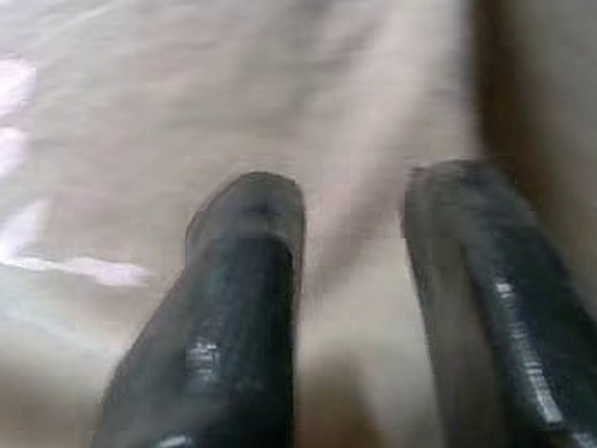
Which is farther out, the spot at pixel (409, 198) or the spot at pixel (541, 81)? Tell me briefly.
It would be the spot at pixel (541, 81).

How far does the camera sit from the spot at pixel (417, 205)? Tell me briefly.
It's 3.7 inches away.

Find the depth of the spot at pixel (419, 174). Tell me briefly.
Maybe 3.9 inches.

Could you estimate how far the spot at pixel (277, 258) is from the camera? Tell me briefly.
It's roughly 2.9 inches from the lens.

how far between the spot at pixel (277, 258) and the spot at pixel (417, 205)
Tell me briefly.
Around 1.1 inches.

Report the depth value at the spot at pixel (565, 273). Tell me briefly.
2.6 inches from the camera.

